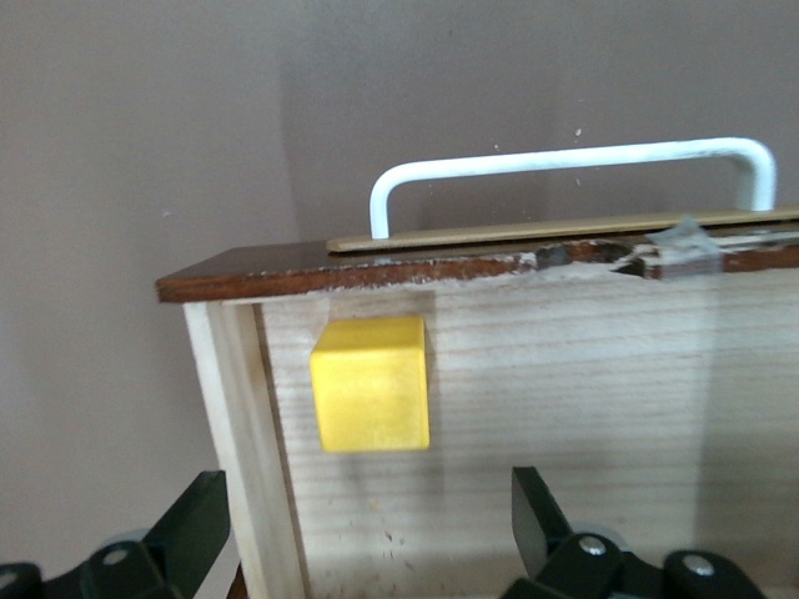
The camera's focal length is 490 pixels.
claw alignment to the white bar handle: right 140 mm / up 110 mm
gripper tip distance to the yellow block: 47 mm
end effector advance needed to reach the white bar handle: 24 mm
